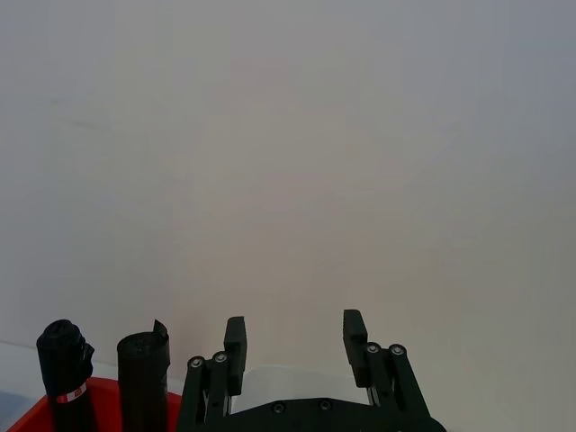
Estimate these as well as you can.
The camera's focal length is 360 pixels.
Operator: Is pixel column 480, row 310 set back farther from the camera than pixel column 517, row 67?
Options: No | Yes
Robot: Yes
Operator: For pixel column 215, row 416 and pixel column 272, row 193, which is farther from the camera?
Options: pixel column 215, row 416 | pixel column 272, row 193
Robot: pixel column 272, row 193
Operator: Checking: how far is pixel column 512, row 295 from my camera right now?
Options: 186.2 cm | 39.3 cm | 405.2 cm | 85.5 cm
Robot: 39.3 cm
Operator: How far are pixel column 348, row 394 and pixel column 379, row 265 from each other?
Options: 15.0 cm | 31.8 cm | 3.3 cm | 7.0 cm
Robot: 15.0 cm
